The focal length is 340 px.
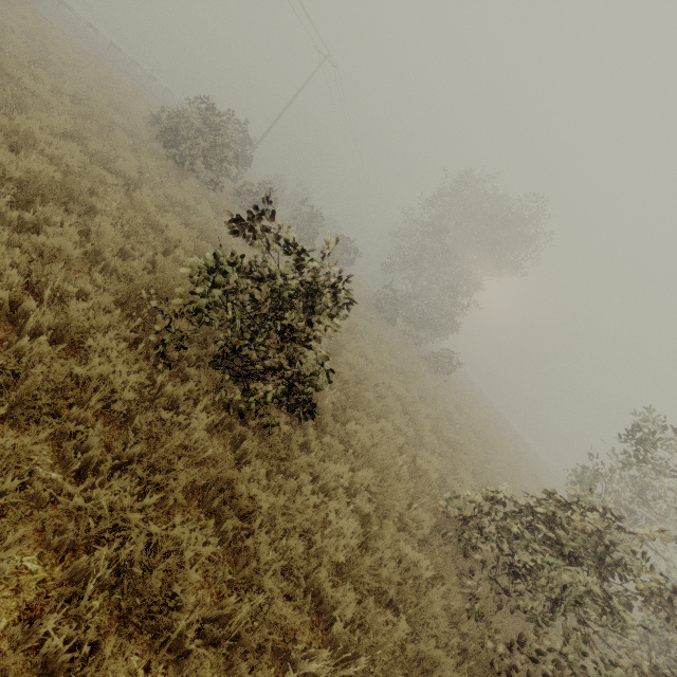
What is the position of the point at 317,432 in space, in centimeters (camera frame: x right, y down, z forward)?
(-41, 185, 670)

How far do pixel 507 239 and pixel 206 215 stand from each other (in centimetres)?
2308

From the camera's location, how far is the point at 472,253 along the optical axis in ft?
98.0

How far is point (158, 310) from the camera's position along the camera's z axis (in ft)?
17.1

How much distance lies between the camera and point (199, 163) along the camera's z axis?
1833 cm

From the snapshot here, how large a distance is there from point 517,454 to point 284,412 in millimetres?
23346

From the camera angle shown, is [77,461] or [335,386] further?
[335,386]

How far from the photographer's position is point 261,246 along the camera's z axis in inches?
177

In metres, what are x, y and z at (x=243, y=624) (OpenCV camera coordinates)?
(-0.83, 2.51, 2.97)

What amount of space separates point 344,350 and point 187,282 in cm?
550

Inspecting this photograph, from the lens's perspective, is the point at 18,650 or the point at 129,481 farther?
the point at 129,481

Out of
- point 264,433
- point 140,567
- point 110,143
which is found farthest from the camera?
point 110,143

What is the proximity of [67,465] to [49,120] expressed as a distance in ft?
27.2

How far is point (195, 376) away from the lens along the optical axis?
4.92m

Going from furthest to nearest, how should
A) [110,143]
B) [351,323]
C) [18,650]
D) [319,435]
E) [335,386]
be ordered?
[351,323] → [110,143] → [335,386] → [319,435] → [18,650]

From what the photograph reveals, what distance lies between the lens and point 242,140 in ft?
66.5

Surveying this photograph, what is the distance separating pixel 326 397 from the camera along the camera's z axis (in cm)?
797

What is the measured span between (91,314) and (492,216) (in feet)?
86.1

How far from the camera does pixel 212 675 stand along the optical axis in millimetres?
2811

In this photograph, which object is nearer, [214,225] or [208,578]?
[208,578]

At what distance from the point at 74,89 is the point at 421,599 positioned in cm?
1674

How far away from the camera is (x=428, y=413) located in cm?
1355

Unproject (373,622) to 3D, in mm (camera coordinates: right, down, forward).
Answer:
(396, 3173, 3781)
